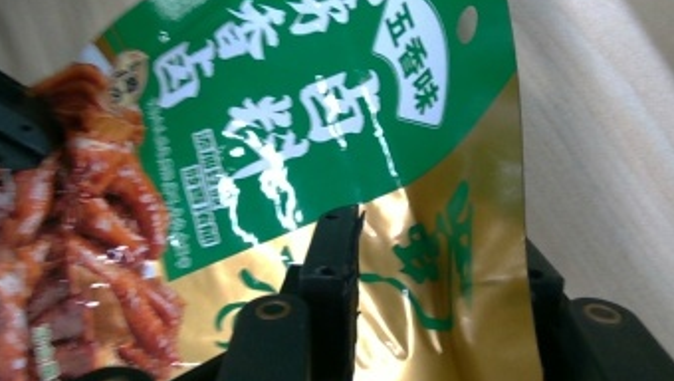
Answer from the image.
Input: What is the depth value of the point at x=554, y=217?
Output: It's roughly 10.8 centimeters from the lens.
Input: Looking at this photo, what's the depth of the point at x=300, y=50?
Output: Somewhere near 13.4 centimeters.
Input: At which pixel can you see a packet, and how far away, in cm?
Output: x=345, y=149, 12.5 centimeters
